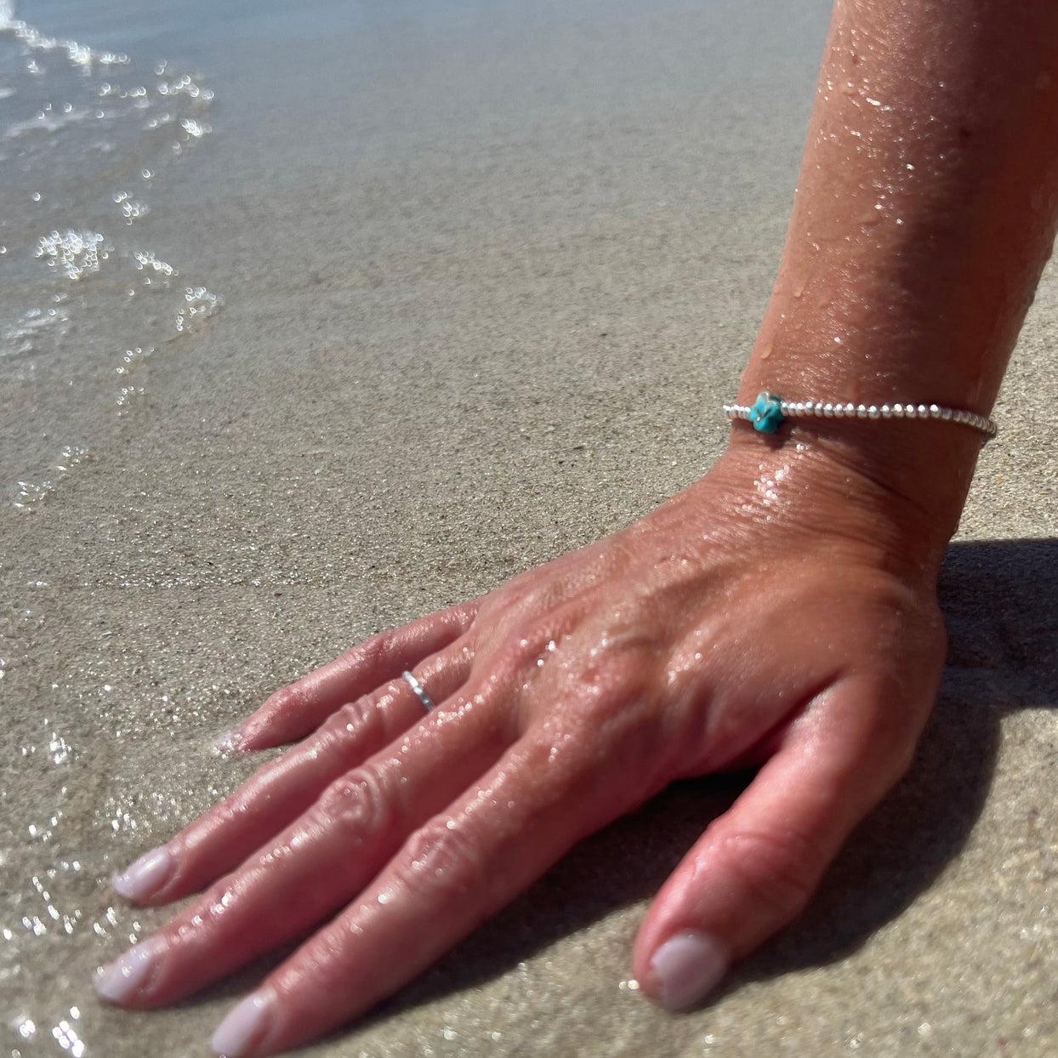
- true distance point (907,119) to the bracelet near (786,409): 0.067 m.
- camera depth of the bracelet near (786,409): 0.446 m.
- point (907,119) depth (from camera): 0.425 m.
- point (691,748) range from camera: 0.405 m.
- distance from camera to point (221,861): 0.414 m.
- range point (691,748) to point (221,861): 0.098 m.
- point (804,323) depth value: 0.445 m.
